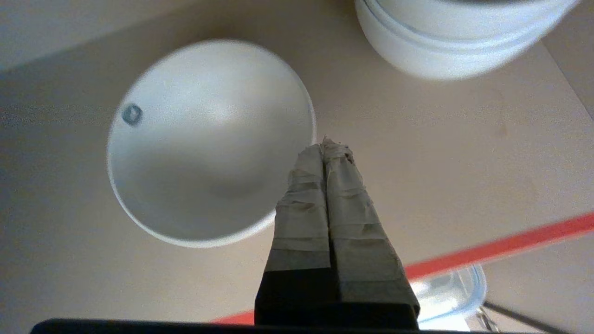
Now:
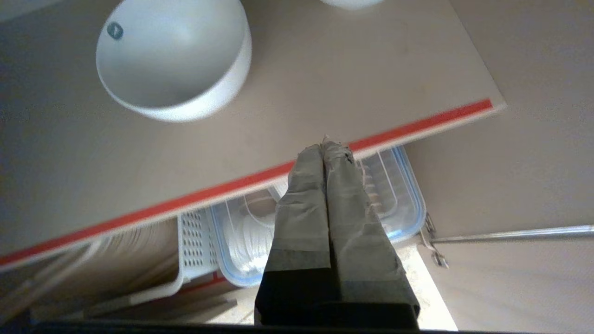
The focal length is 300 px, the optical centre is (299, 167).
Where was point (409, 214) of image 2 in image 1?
[467, 288]
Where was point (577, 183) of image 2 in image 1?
out of view
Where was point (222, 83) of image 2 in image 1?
hidden
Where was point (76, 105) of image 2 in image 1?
[81, 184]
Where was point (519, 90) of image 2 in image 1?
out of view
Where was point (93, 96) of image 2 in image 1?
[101, 172]
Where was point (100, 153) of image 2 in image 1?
[111, 250]
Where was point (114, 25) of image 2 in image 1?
[131, 107]
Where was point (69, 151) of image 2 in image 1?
[73, 246]
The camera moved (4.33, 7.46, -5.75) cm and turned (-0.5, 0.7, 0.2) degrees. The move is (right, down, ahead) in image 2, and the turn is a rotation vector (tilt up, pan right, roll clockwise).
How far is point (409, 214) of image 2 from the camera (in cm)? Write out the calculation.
In image 1: (467, 288)
Lens distortion: small
Without the rotation = (467, 288) rotated by (0.5, -0.7, -0.2) degrees = (462, 284)
Shift in y = 284 − 214 = 70 px
Pixels from centre = 284 − 167 = 117 px
Depth = (focal length × move down − pixels from centre × move ahead) ÷ shift = (300 × 7.46 − 117 × (-5.75)) ÷ 70 = (2238 − (-672.75)) ÷ 70 = 2910.75 ÷ 70 = 41.6 cm
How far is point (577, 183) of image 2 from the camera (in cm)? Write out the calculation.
In image 1: out of view, so can't triangulate
Depth ≈ 18.1 cm
